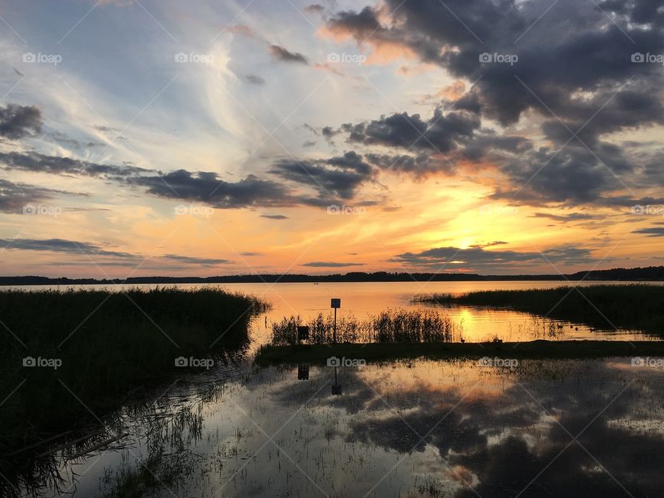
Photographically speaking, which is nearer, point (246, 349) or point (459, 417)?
point (459, 417)

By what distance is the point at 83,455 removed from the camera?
432 inches

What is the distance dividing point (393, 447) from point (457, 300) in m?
71.3

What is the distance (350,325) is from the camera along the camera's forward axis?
3567 cm

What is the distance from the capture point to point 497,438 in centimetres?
1152

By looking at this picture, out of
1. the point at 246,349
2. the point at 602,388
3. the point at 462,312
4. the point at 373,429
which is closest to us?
the point at 373,429

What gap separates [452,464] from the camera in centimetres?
994

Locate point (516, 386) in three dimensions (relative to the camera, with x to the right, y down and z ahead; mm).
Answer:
(7054, 5275, 17160)

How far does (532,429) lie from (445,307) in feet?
184

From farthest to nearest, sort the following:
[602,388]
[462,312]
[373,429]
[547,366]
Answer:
[462,312] → [547,366] → [602,388] → [373,429]

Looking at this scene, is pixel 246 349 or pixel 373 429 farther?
pixel 246 349

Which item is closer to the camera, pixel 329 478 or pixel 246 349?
pixel 329 478

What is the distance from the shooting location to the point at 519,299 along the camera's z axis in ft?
235

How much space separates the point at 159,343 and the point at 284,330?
478 inches

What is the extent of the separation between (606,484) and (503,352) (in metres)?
16.9

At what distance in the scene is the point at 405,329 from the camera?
3383 centimetres

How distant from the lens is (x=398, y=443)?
11.3 m

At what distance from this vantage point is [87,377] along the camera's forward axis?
632 inches

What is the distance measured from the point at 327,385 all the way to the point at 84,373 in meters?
8.91

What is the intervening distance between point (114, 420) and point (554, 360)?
65.6 feet

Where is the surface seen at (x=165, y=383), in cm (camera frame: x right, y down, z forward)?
(-706, 573, 1905)

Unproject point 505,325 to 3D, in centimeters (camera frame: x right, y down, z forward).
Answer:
(1650, 729, 4289)

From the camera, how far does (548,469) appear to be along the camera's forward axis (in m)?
9.61
